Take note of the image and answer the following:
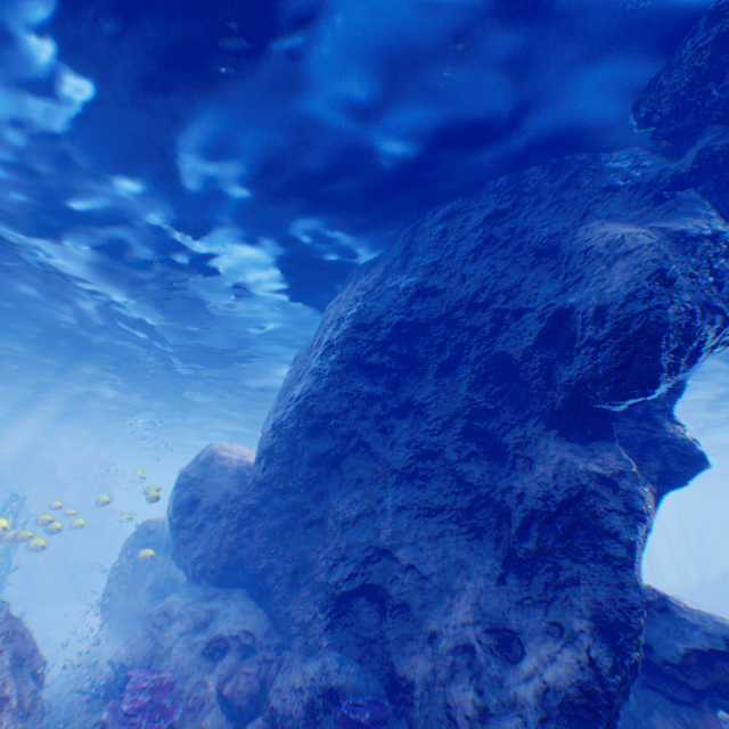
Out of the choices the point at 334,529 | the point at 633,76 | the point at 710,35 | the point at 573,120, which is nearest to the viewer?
the point at 710,35

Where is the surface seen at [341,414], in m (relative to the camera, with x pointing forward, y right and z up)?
(8.14, -0.52, -1.11)

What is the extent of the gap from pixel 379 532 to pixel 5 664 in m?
6.10

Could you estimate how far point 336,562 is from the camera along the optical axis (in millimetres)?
7137

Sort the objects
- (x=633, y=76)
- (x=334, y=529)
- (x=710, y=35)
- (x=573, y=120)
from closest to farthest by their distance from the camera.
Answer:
(x=710, y=35), (x=633, y=76), (x=573, y=120), (x=334, y=529)

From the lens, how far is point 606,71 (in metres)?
5.49

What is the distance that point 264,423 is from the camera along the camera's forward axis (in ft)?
32.0

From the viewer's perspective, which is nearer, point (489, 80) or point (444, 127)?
point (489, 80)

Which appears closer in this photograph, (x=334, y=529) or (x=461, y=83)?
(x=461, y=83)

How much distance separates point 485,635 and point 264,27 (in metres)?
9.20

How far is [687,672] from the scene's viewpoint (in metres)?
4.96

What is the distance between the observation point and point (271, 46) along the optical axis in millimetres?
5277

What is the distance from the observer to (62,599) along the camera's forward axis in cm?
2911

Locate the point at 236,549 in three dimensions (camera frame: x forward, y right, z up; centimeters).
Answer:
(898, -316, -456)

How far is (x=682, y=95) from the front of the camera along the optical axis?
17.5 ft

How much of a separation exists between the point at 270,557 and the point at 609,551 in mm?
6859

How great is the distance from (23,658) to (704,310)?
11968 millimetres

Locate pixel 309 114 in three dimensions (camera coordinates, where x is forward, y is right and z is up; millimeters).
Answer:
(6160, -934, 4225)

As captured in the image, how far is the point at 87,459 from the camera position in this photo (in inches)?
1350

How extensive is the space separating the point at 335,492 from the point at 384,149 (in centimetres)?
696

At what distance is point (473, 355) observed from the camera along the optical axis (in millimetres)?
7270

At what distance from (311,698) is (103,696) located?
4073 mm
